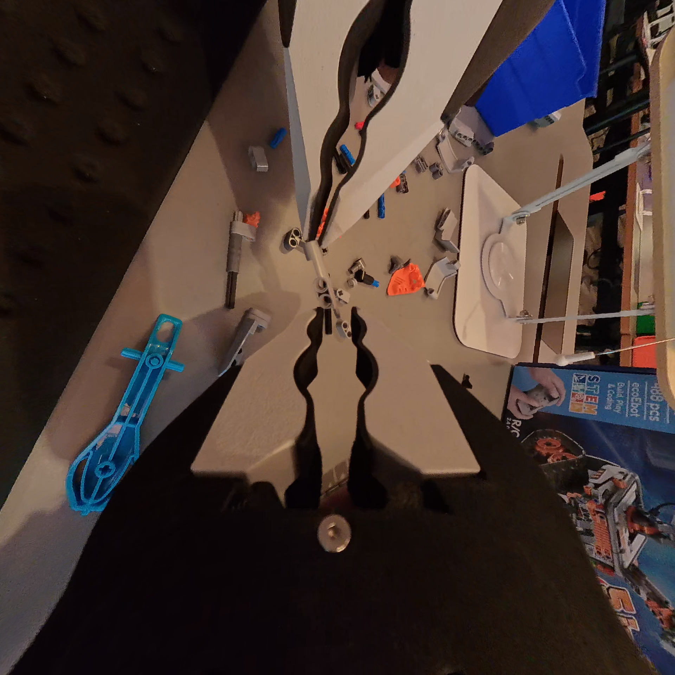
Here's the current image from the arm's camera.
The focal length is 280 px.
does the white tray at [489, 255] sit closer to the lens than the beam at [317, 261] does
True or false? false
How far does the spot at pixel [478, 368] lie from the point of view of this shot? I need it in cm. 34.9 centimetres
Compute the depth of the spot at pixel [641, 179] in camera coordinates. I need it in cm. 161.4 centimetres
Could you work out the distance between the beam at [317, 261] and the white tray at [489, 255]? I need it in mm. 302 millimetres
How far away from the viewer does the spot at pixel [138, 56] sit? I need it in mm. 137 millimetres
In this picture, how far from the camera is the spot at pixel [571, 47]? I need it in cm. 27.4 centimetres
